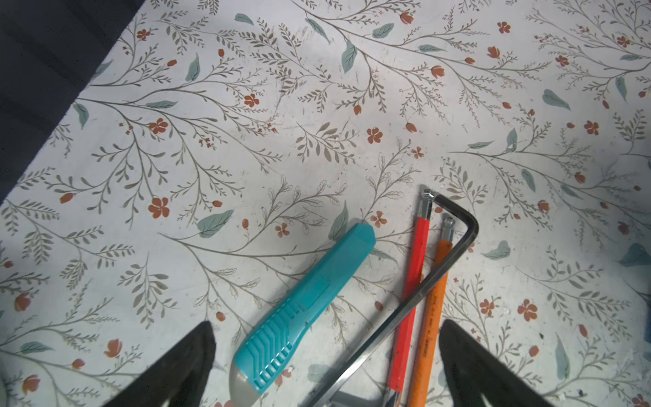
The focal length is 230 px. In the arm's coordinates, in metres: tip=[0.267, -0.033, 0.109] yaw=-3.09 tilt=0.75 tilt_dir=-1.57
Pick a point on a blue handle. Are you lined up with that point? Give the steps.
Blue handle: pixel (263, 355)
Where the gripper would land if lowered straight down: (318, 307)
Offset right in the picture ≈ -0.041 m
Offset up in the picture ≈ -0.030 m
Picture right, in the arm's axes = (cos(yaw), sin(yaw)) = (cos(-3.09), sin(-3.09)) = (-0.999, -0.052)
Picture up, in the arm's axes = (-sin(yaw), cos(yaw)) = (0.052, -0.999)
Move = offset right · picture right + offset up · picture up = -0.041 · (-0.999, -0.052) + (-0.030) · (0.052, -0.999) = (0.039, 0.032) m
Goal = tip + move = (0.267, -0.033) + (0.039, 0.032) = (0.306, -0.001) m
Length of the move = √(0.039² + 0.032²) = 0.050 m
Lined up (within 0.02 m)? 0.050 ≥ 0.02, so no
